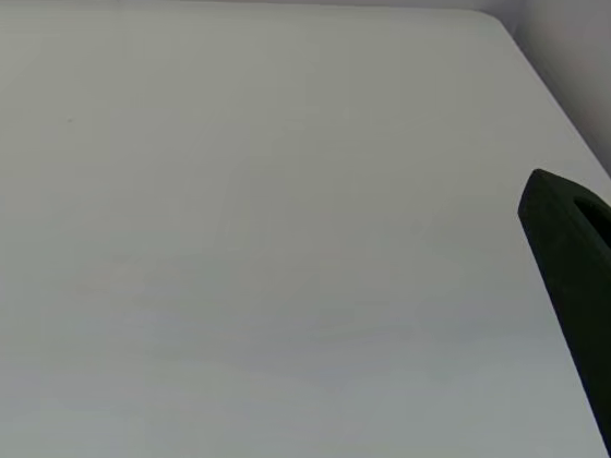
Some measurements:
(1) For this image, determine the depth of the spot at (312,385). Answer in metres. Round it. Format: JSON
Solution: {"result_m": 0.32}
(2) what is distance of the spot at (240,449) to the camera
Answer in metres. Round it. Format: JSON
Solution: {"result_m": 0.29}
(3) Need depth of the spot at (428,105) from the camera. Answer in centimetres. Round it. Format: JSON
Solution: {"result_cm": 53}
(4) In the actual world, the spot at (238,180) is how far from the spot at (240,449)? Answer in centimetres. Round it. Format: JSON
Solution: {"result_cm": 19}
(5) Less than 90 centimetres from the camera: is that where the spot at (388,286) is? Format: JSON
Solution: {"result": true}
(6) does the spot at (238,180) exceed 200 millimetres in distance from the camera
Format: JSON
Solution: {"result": true}
